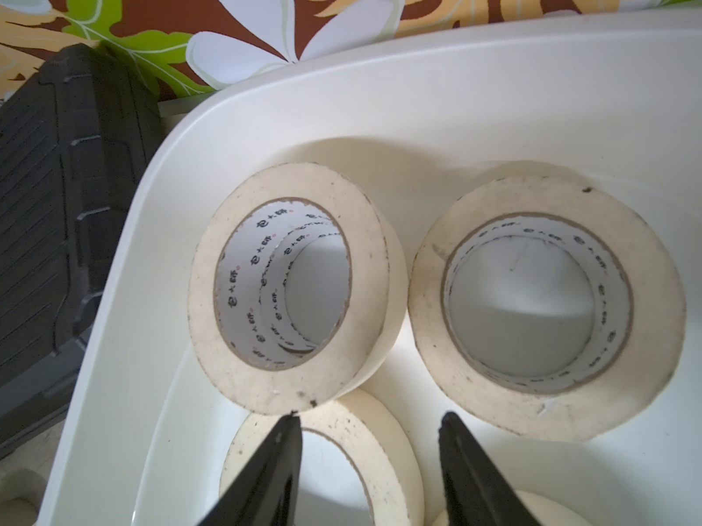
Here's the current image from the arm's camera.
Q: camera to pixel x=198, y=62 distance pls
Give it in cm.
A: ~30.6 centimetres
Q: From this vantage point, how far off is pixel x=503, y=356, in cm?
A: ~16.6 centimetres
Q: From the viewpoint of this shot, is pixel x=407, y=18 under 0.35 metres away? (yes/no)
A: yes
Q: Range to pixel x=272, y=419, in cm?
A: ~17.7 centimetres
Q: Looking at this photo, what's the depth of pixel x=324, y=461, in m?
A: ~0.196 metres
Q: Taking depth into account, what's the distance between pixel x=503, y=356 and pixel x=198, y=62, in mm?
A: ~367 millimetres
